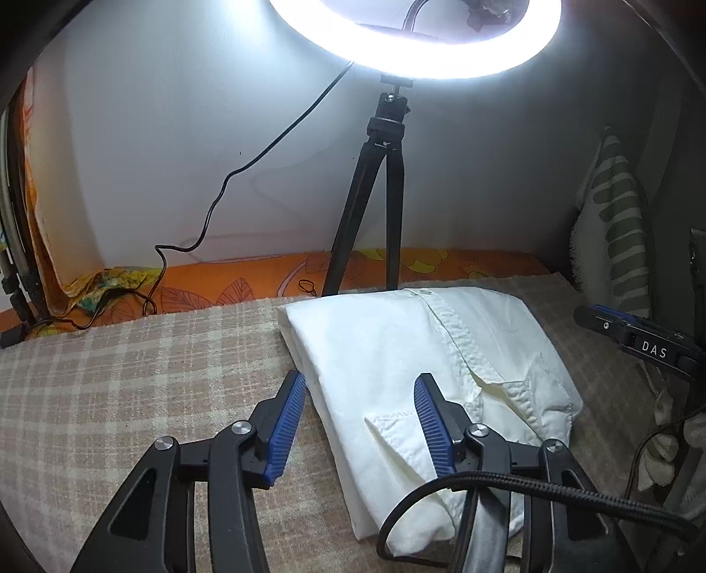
Operator: Need the farther of pixel (544, 323) and pixel (522, 286) from the camera.
Robot: pixel (522, 286)
Operator: Need the farther of pixel (509, 188) and pixel (206, 313) from the camera.
Robot: pixel (509, 188)
Operator: Need the farther of pixel (211, 448) and pixel (442, 117) from the camera.
Robot: pixel (442, 117)
Operator: please estimate depth for pixel (553, 224)
Answer in cm. Just the number.
Robot: 46.8
Operator: how far apart pixel (206, 313) and pixel (522, 286)
Answer in cm. Just the number.
Robot: 44.8
Operator: Pixel (544, 323) and pixel (553, 224): distance, in cm? Just the number.
Robot: 30.6
